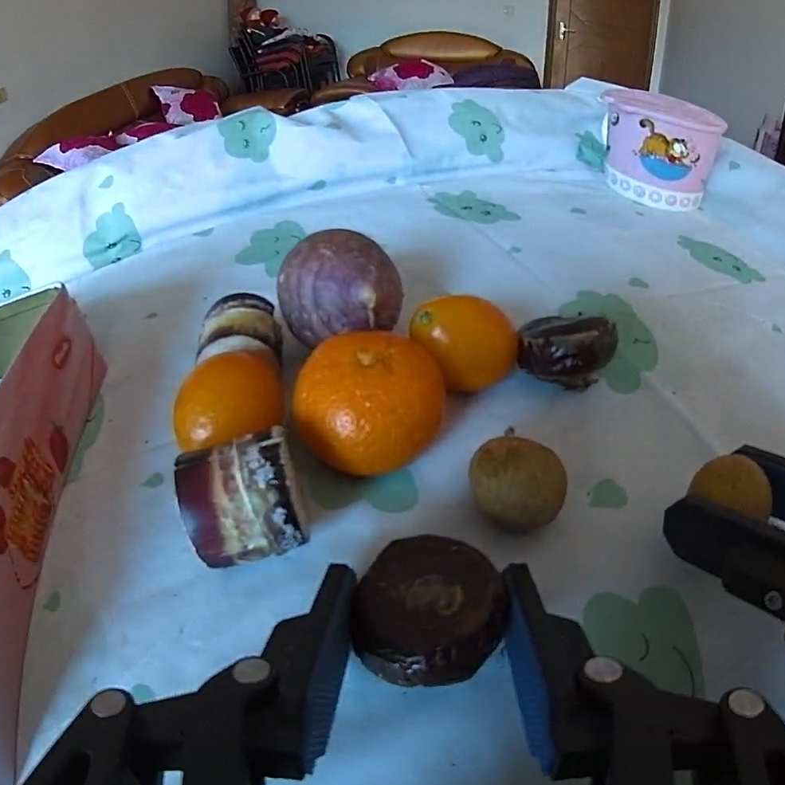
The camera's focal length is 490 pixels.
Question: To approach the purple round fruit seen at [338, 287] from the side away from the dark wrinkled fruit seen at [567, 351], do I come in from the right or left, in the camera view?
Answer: left

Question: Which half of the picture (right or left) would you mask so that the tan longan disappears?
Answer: right

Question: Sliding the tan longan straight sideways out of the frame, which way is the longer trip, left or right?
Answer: left

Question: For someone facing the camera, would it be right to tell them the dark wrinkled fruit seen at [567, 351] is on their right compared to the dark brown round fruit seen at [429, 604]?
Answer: no

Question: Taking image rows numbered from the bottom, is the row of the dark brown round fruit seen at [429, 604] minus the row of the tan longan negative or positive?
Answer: negative

